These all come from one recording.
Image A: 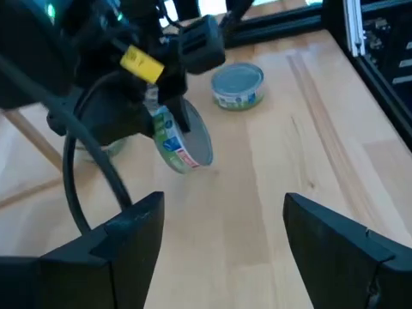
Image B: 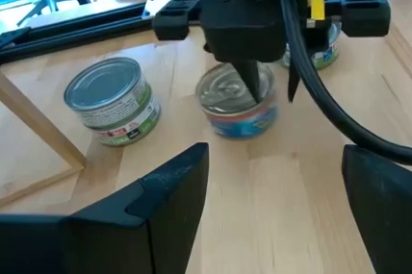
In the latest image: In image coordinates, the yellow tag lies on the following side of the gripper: right.
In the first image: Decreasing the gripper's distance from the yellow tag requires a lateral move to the left.
